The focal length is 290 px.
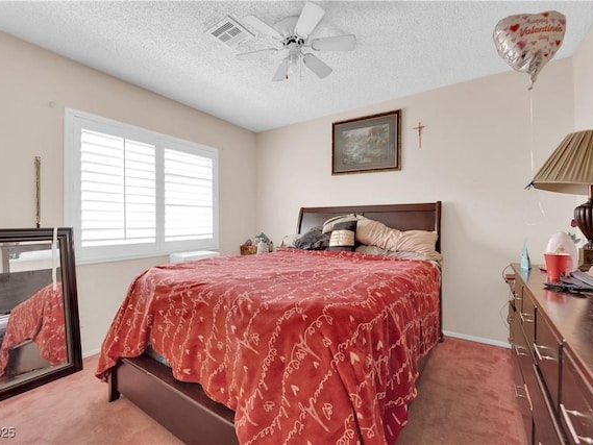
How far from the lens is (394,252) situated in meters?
2.82

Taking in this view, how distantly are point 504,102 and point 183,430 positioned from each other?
3647 mm

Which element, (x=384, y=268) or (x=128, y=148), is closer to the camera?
(x=384, y=268)

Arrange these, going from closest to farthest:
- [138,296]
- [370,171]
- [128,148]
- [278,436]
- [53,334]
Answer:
[278,436]
[138,296]
[53,334]
[128,148]
[370,171]

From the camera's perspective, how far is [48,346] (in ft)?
7.10

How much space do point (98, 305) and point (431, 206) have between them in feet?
11.4

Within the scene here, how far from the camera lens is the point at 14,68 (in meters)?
2.21

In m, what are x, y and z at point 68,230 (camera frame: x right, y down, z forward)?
(-1.90, 0.07, 2.37)

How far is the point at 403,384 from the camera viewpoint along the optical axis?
1.35 meters

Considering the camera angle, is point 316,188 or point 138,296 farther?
point 316,188

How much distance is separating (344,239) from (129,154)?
237 centimetres

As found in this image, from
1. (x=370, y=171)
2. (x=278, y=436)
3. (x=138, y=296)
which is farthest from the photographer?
(x=370, y=171)

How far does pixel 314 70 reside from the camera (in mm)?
2348

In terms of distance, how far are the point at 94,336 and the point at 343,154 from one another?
3353 millimetres

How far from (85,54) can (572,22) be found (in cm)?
380

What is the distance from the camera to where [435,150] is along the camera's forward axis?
10.4 feet

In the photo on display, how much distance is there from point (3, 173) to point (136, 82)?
57.0 inches

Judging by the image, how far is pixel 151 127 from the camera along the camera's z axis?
3159 mm

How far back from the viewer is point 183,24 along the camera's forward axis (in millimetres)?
2103

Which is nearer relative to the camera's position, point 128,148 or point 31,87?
point 31,87

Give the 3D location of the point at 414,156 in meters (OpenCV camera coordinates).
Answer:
(1.32, -0.74, 3.30)

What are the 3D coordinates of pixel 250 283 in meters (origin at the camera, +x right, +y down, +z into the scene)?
(-0.24, 0.32, 1.52)

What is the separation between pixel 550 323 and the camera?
855 mm
